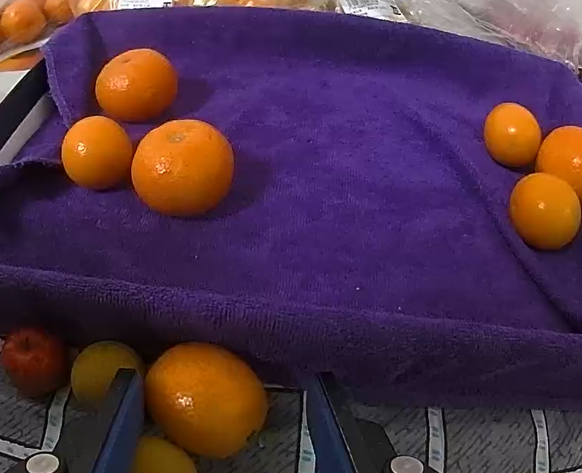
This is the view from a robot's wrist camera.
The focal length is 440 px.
Which is the more faraway one, the yellow fruit near (99,369) or the point at (26,20)?
A. the yellow fruit near (99,369) B. the point at (26,20)
B. the point at (26,20)
Assess if the purple towel near (325,242) is at a larger distance from the camera than the big orange near (207,399).
A. No B. Yes
B. Yes
Is the small red fruit near (33,360) or the point at (346,10) the nearer one?
A. the small red fruit near (33,360) B. the point at (346,10)
A. the small red fruit near (33,360)
What's the camera depth reading for the point at (294,418)?
A. 25 cm B. 7 cm C. 13 cm D. 4 cm
C. 13 cm
What's the distance to the point at (417,401) from the camera position?
A. 5 cm B. 13 cm C. 8 cm
B. 13 cm
Tell me if the point at (504,15) is beyond 60 cm from the camera.
A. No B. Yes
A. No
Give an estimate of the distance between the point at (294,418) and the point at (346,10).
A. 25 cm B. 35 cm
A. 25 cm
Find the distance between the point at (202,160) and the camera.
A. 16 cm B. 9 cm
A. 16 cm
